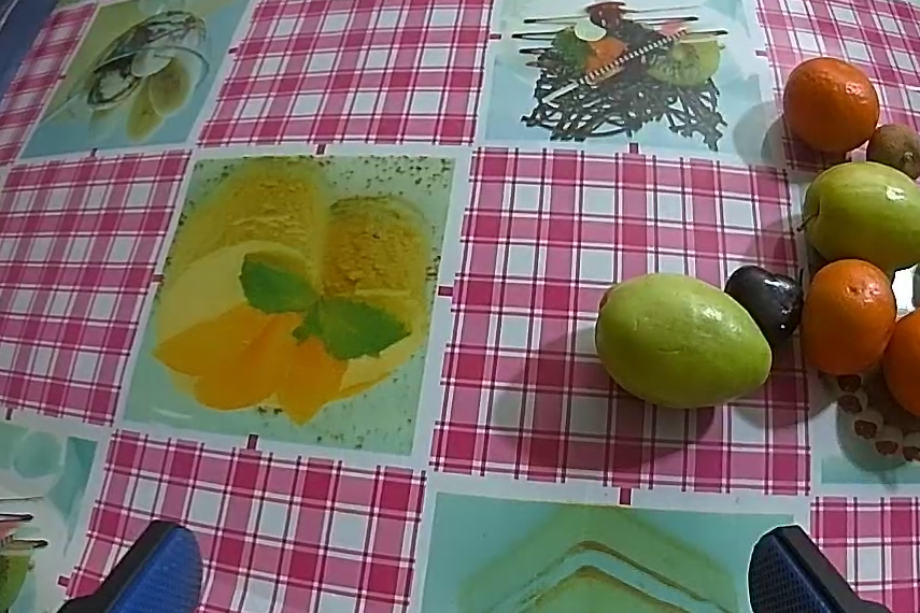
Input: How about the green fruit at pixel [670, 334], does it exceed 3.5 inches across? Reply YES or NO.
Output: NO
Input: distance camera the green fruit at pixel [670, 334]
(in inches)
Output: 7.0
